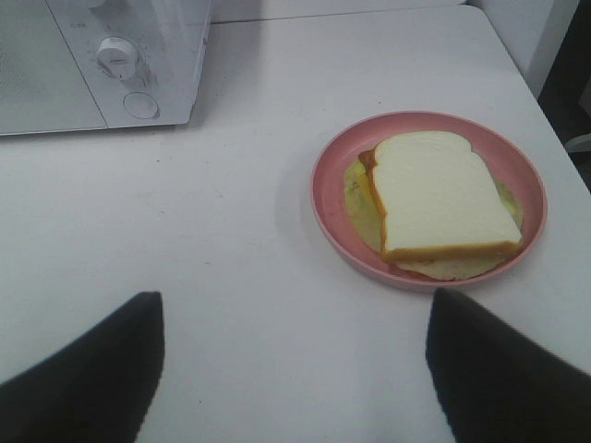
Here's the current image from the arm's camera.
Find the round button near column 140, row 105 in the camera frame (x forward, y left, z up) and report its coordinates in cm.
=> (50.6, 16.8, 10.6)
